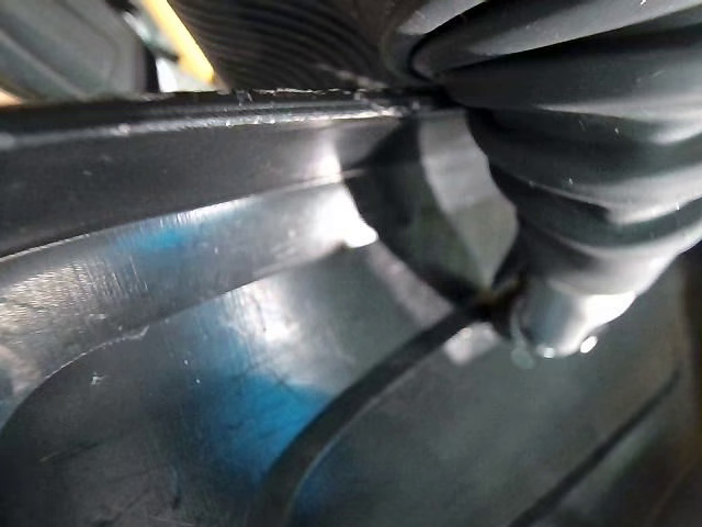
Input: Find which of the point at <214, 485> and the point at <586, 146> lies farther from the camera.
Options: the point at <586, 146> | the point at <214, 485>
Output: the point at <214, 485>
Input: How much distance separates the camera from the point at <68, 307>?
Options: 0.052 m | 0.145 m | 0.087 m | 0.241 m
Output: 0.087 m
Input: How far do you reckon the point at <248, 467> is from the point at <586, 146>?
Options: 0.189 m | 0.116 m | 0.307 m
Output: 0.116 m
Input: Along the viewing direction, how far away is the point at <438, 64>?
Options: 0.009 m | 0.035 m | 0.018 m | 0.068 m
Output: 0.068 m
